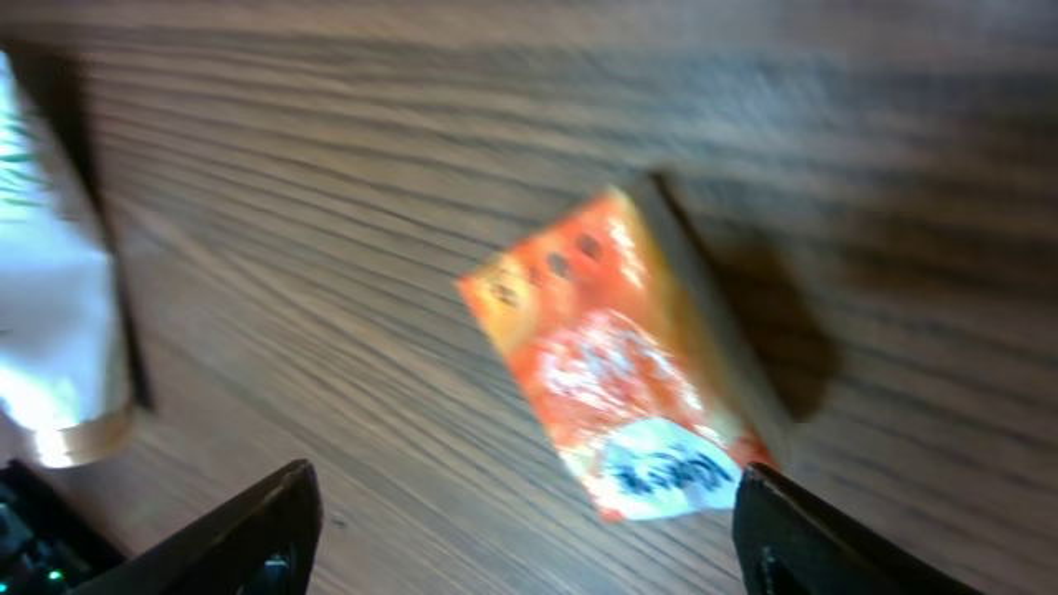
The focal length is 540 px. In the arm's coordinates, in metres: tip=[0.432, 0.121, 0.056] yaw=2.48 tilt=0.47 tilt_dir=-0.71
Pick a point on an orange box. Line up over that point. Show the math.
Orange box: pixel (620, 372)
Spot straight below the gripper: (588, 401)
Gap right in the picture ≈ 0.007 m
Gap up in the picture ≈ 0.009 m
Picture right, in the arm's axes = (cos(yaw), sin(yaw)) = (cos(2.48), sin(2.48)) = (-0.789, 0.614)
Picture up, in the arm's axes = (-sin(yaw), cos(yaw)) = (-0.614, -0.789)
Move = gap right * picture right + gap up * picture up = 0.007 * (-0.789, 0.614) + 0.009 * (-0.614, -0.789) = (-0.011, -0.003) m
New position = tip + move = (0.432, 0.121) + (-0.011, -0.003) = (0.421, 0.118) m
Length of the move = sqrt((-0.011)^2 + (-0.003)^2) = 0.011 m
Already lined up (within 0.02 m)? 0.011 < 0.02, so yes
